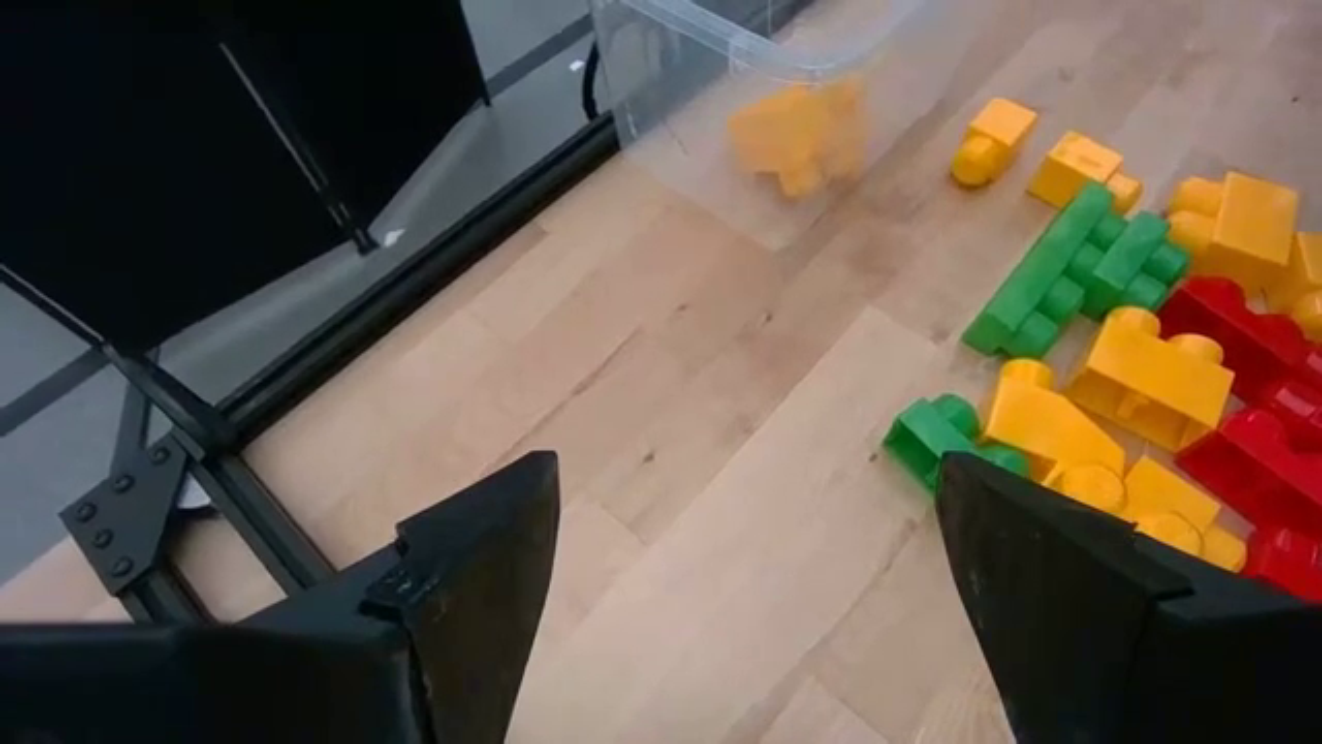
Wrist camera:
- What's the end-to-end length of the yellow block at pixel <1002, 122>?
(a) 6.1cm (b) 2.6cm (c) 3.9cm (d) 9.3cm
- a
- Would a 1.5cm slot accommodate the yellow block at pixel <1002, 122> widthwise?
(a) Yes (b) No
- b
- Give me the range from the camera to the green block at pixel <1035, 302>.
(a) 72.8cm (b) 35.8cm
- b
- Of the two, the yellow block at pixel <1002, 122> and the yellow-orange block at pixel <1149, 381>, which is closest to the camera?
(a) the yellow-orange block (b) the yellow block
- a
